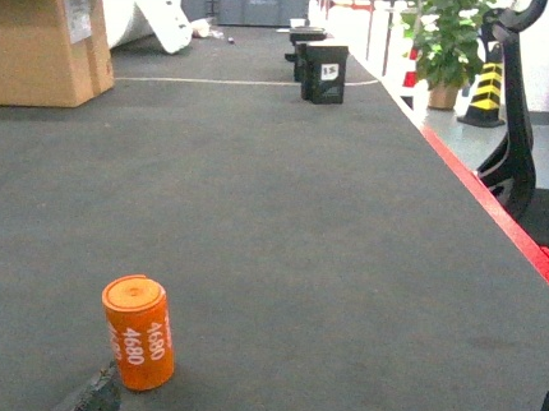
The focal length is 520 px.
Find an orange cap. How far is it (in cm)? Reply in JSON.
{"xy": [137, 331], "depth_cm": 36.8}
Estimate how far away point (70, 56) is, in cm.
110.6
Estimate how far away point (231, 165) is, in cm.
86.5
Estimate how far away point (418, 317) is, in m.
0.497
